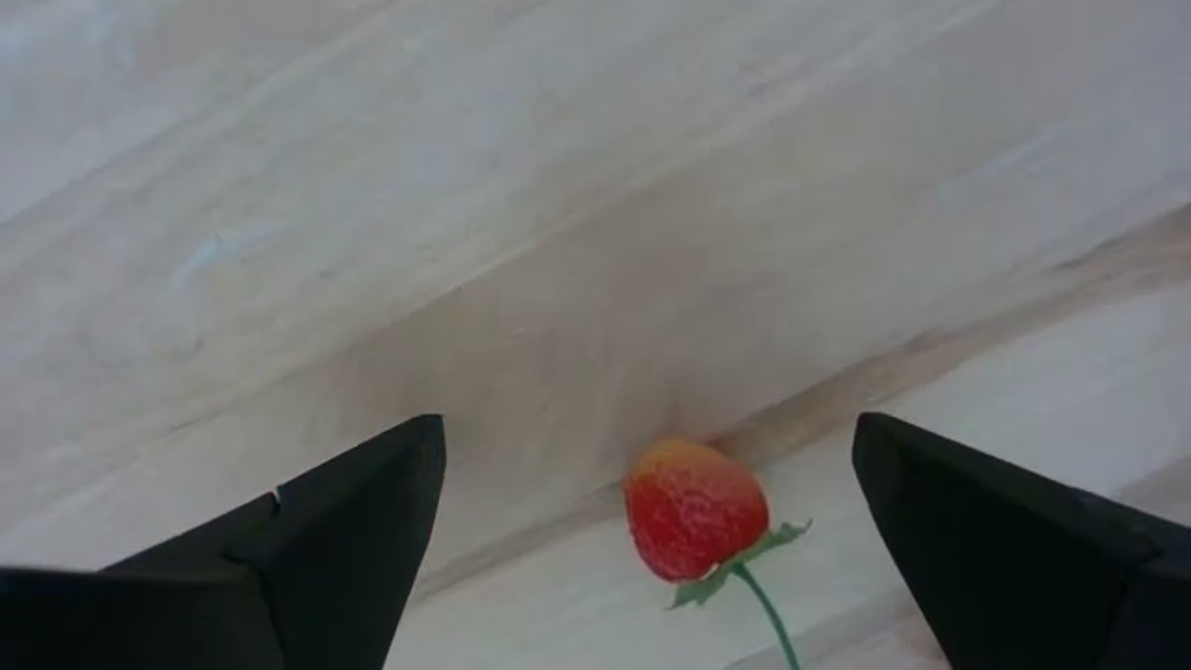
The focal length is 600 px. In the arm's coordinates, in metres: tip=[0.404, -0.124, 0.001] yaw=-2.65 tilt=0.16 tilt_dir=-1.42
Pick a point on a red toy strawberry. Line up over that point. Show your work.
Red toy strawberry: pixel (696, 505)
Going straight down, the gripper lands at: (656, 445)
Gap right in the picture ≈ 0.005 m
Gap up in the picture ≈ -0.006 m
Picture right, in the arm's axes = (cos(yaw), sin(yaw)) = (cos(-2.65), sin(-2.65)) = (-0.882, -0.472)
Picture up, in the arm's axes = (-sin(yaw), cos(yaw)) = (0.472, -0.882)
Move = gap right · picture right + gap up · picture up = 0.005 · (-0.882, -0.472) + (-0.006) · (0.472, -0.882) = (-0.007, 0.003) m
Target = tip + move = (0.404, -0.124) + (-0.007, 0.003) = (0.397, -0.121) m
Length of the move = √((-0.007)² + 0.003²) = 0.008 m
Lined up to begin with (within 0.02 m)? 0.008 < 0.02, so yes
